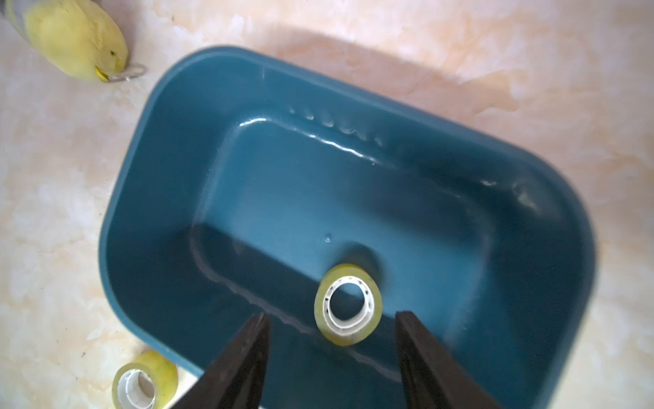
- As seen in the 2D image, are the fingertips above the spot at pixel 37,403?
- yes
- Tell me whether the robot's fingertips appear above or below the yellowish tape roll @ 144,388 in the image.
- above
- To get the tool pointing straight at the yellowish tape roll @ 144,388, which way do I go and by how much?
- 163 mm to the left; 140 mm down
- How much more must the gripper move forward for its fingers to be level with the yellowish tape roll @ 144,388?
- about 49 mm
